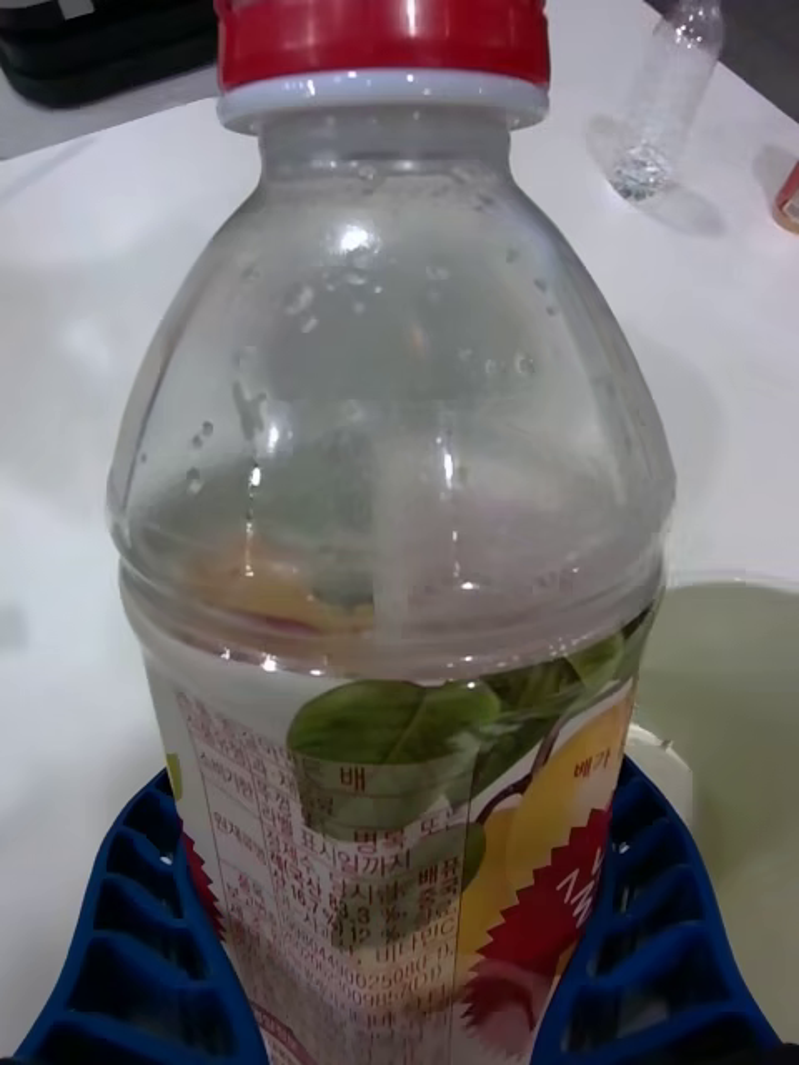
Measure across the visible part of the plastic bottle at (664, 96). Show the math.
Actual span ≈ 6.5 cm
Opposite edges: (635, 85), (696, 108)
Span in pixels = √((696 - 635)² + (108 - 85)²) = 65 px
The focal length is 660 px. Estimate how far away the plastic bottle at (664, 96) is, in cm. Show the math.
Depth = focal length · actual span / span in pixels = 660 · 6.5 / 65 = 66.0 cm
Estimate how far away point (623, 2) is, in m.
0.913
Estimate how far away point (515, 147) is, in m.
0.775
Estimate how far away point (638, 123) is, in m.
0.679
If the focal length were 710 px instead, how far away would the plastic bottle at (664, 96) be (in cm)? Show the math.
Depth = focal length · actual span / span in pixels = 710 · 6.5 / 65 = 71.0 cm
